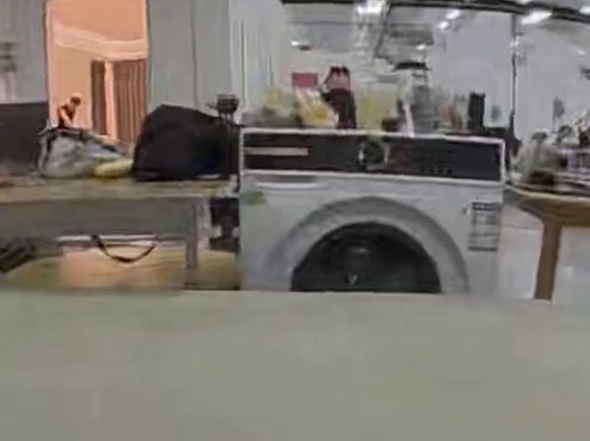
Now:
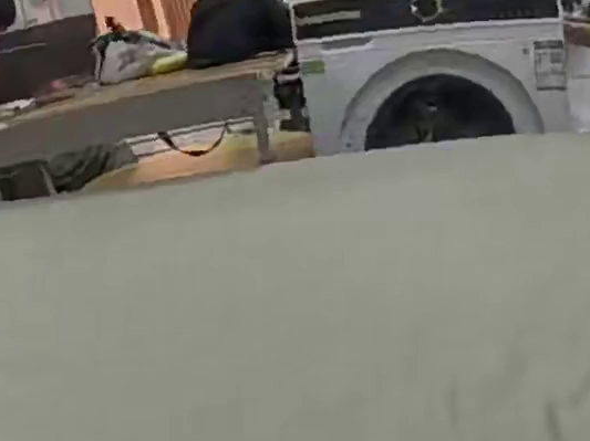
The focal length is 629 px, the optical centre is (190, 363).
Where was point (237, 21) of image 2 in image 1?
[186, 140]
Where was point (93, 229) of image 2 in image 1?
[11, 332]
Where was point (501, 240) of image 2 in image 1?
[420, 413]
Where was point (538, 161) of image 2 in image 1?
[465, 334]
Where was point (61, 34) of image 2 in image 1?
[11, 119]
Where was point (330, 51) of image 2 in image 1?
[272, 184]
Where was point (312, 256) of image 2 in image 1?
[229, 407]
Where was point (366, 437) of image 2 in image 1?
out of view
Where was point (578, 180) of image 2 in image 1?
[499, 353]
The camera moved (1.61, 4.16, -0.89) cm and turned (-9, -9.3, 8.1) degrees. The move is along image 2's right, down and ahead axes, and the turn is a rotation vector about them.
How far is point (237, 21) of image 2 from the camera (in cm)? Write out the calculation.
Match in image 1: (186, 140)
Lens distortion: too large to triangulate
Estimated depth: about 121.5 cm
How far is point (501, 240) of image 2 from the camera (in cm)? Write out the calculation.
Match in image 1: (420, 413)
Lens distortion: too large to triangulate
Estimated depth: about 56.7 cm
